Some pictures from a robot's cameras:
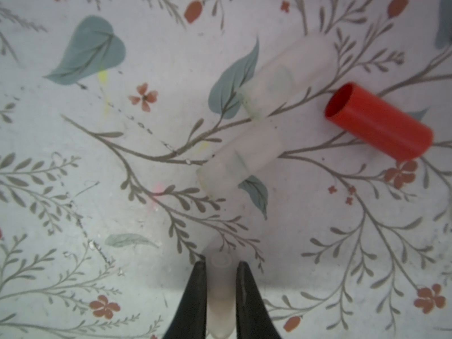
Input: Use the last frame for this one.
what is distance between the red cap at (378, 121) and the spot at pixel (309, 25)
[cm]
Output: approximately 5 centimeters
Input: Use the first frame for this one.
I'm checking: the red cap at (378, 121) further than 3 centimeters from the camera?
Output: yes
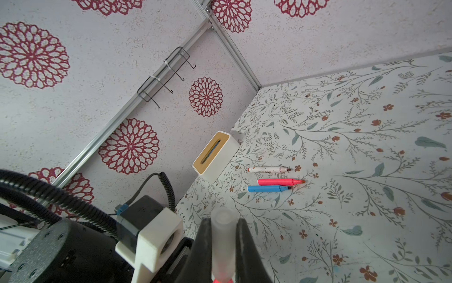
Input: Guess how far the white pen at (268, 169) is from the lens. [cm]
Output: approximately 42 centimeters
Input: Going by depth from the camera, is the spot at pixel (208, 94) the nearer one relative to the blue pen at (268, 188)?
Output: no
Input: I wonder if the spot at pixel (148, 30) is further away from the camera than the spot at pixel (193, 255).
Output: yes
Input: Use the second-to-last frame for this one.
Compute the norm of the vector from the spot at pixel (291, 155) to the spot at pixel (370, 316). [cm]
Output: approximately 10 centimeters
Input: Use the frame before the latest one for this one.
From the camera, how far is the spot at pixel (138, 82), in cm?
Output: approximately 8 centimeters
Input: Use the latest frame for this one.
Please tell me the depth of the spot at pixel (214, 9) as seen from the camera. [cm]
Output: approximately 66 centimeters
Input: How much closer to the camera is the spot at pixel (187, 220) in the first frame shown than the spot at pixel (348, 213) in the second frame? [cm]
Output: 17 centimeters
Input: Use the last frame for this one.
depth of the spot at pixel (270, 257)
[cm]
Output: approximately 31 centimeters
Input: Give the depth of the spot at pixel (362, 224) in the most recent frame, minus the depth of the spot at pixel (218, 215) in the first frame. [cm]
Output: 15 centimeters
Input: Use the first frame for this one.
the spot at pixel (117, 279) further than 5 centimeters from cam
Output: yes
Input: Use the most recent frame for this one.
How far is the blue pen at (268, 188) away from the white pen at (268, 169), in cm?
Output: approximately 5 centimeters
